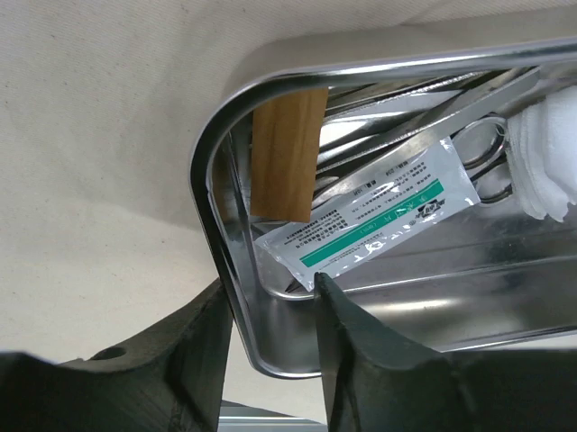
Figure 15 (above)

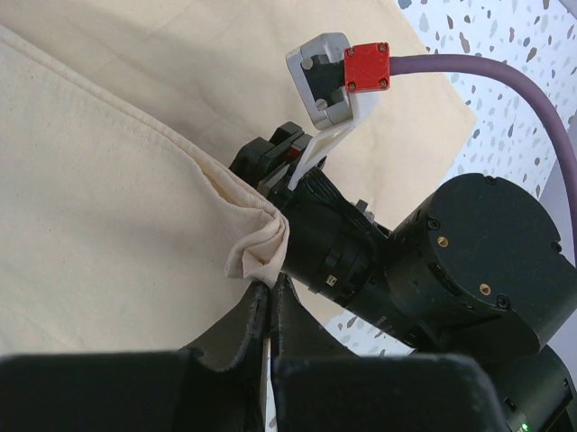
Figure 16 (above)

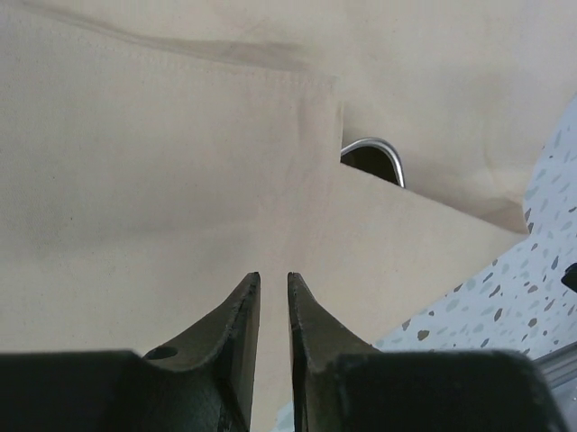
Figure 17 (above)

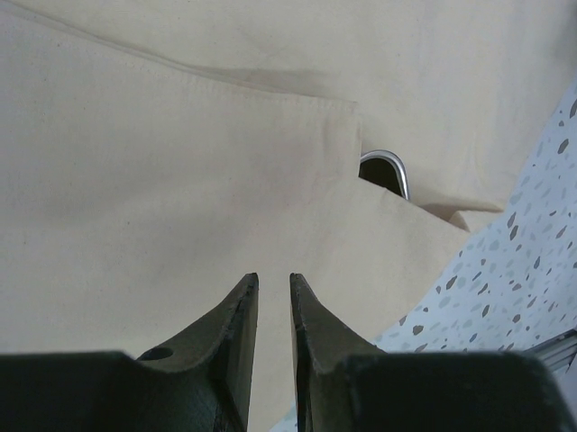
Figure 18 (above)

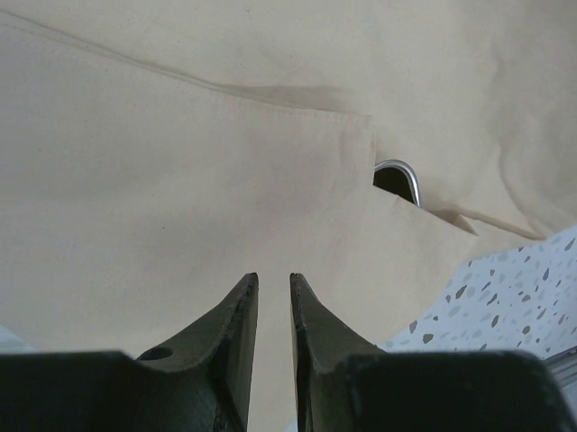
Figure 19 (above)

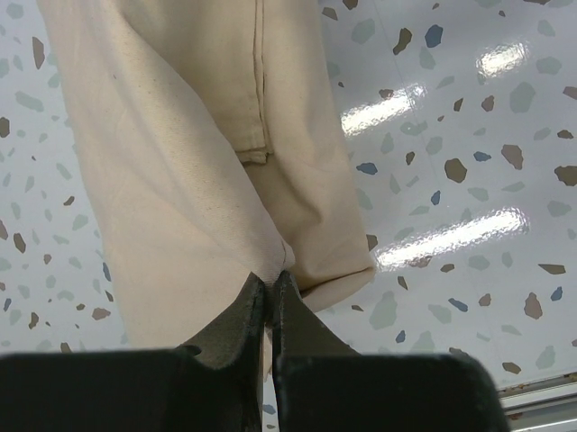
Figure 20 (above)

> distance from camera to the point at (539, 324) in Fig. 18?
Depth: 23.3 in.
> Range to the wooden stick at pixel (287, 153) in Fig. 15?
Around 4.4 in.
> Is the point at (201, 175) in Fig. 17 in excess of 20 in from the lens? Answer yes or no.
No.
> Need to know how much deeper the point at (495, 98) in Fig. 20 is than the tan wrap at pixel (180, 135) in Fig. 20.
That's about 4.1 in.
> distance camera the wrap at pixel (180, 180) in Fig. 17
7.4 in or so.
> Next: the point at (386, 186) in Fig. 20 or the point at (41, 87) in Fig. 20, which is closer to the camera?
The point at (386, 186) in Fig. 20 is nearer the lens.
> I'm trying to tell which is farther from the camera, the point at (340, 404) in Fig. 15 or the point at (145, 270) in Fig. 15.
The point at (145, 270) in Fig. 15 is more distant.
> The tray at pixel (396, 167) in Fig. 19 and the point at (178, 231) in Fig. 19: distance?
I'd say 6.2 in.
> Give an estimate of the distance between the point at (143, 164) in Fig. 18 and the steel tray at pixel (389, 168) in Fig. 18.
It's about 6.1 in.
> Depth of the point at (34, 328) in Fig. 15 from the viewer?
It's about 7.7 in away.
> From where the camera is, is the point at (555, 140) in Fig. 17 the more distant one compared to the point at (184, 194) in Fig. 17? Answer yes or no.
Yes.
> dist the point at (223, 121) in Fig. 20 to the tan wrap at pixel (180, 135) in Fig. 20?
They're about 3.1 in apart.
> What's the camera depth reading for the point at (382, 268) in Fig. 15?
Roughly 7.1 in.
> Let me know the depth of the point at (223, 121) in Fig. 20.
8.7 in.
